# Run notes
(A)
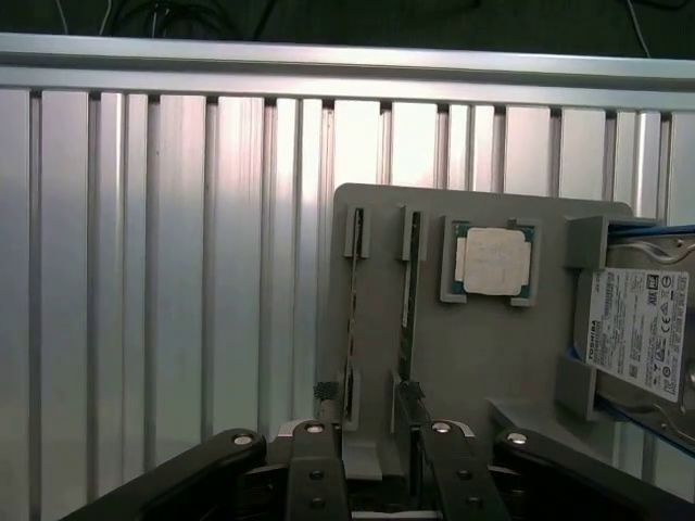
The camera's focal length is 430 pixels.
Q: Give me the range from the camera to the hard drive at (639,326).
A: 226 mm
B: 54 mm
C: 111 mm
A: A: 226 mm
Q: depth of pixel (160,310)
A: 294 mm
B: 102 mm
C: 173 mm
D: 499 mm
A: A: 294 mm
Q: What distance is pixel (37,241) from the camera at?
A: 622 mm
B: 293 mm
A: B: 293 mm
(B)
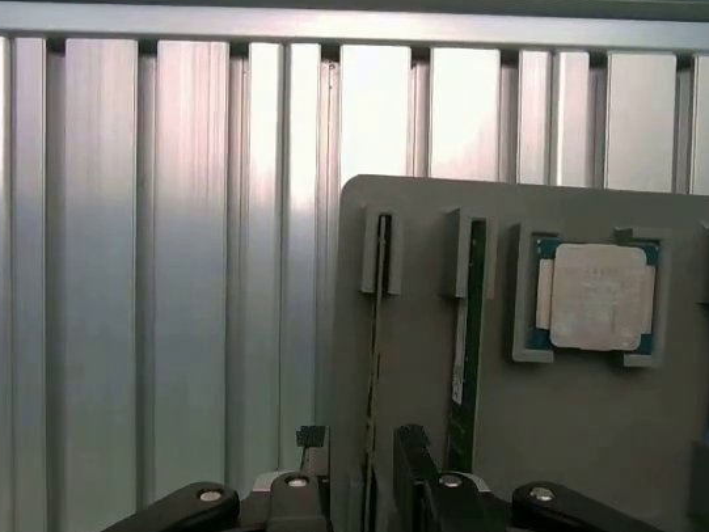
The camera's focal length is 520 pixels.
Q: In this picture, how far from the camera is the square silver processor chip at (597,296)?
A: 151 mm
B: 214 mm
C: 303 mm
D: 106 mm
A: B: 214 mm
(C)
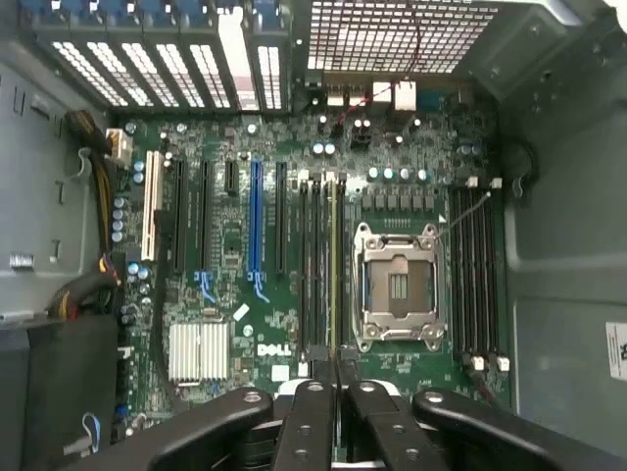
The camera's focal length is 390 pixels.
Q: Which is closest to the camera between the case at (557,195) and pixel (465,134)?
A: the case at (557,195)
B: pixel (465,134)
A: A: the case at (557,195)
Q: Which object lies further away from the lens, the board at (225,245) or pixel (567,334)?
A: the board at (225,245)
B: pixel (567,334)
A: A: the board at (225,245)
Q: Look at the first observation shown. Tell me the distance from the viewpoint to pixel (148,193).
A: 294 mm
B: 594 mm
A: A: 294 mm
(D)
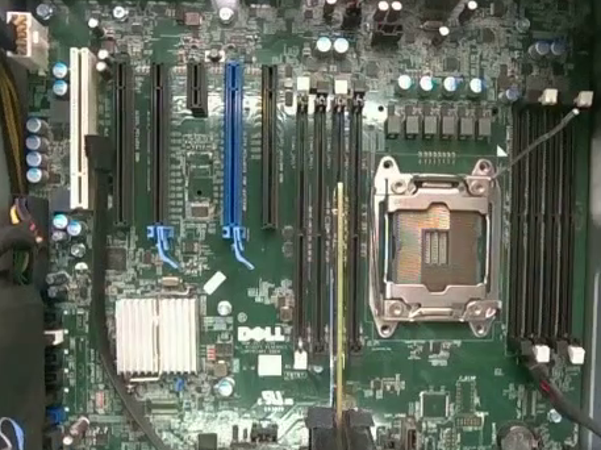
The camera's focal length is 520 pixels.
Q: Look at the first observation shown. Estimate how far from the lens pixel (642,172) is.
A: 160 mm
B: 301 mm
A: B: 301 mm
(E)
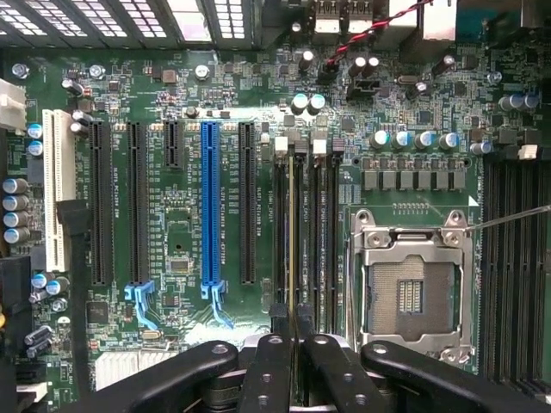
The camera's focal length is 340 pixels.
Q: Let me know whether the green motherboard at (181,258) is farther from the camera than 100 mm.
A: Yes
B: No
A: A: Yes
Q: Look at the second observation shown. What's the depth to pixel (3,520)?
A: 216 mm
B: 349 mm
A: A: 216 mm
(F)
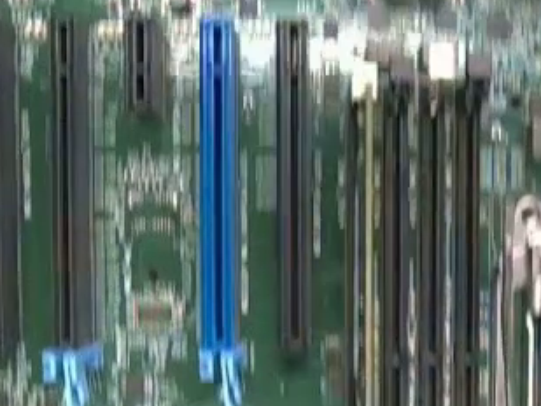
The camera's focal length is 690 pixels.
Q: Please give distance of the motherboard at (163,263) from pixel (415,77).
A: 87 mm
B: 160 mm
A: A: 87 mm
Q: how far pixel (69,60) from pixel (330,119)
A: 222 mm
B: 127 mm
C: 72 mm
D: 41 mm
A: C: 72 mm
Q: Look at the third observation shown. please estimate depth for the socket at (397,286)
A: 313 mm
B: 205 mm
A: A: 313 mm
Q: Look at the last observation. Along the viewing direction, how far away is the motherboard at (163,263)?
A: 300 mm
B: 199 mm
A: B: 199 mm
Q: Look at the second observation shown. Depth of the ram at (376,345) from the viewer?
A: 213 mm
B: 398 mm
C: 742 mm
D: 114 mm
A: A: 213 mm
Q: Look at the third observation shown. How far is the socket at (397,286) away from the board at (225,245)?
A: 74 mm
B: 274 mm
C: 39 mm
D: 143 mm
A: D: 143 mm
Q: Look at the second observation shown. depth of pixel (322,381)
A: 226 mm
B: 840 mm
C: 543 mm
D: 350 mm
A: A: 226 mm
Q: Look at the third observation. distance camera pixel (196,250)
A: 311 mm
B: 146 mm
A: A: 311 mm
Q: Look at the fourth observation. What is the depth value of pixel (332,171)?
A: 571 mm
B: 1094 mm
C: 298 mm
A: C: 298 mm
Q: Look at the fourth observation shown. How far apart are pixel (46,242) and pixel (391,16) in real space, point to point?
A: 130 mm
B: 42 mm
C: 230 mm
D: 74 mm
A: C: 230 mm
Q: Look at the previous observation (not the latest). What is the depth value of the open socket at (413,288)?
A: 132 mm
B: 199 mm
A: B: 199 mm
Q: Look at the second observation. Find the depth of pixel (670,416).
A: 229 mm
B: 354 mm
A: A: 229 mm
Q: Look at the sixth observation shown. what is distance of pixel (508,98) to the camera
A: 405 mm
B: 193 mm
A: B: 193 mm
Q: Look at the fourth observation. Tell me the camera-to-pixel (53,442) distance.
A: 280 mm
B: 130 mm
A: A: 280 mm
